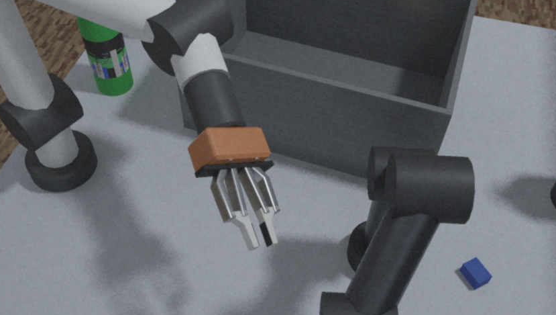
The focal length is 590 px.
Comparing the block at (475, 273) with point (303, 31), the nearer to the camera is the block at (475, 273).
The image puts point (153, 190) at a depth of thirty-three inches.
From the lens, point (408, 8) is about thirty-six inches away.
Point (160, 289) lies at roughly thirty inches from the camera.
